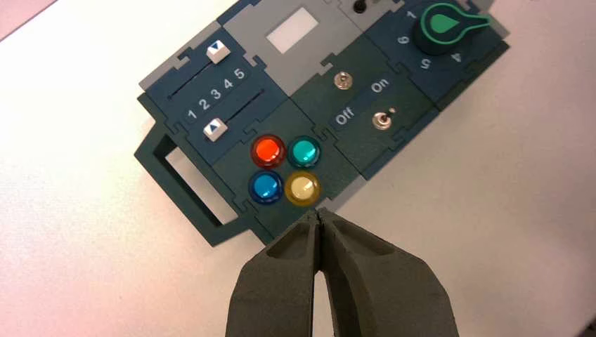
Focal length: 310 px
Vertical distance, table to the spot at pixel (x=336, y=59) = 9 cm
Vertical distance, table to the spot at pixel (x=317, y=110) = 9 cm
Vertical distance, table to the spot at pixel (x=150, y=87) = 9 cm
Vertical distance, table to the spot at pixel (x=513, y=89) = 0 cm
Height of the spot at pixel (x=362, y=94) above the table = 9 cm
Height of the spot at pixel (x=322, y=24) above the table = 9 cm
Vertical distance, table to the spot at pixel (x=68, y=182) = 0 cm
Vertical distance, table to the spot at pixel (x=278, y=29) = 9 cm
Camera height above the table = 37 cm
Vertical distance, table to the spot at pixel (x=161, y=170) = 9 cm
